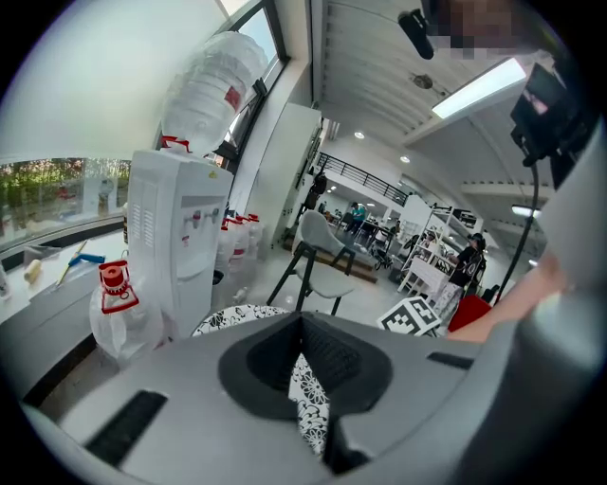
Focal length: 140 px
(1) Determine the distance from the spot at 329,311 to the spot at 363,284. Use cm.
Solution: 120.2 cm
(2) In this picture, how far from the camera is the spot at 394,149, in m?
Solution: 2.204 m
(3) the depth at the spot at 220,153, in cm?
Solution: 113.6 cm
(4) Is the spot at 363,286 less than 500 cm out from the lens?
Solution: yes
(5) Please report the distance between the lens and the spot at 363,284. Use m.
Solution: 2.194 m
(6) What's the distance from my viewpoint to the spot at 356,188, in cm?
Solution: 365.2 cm
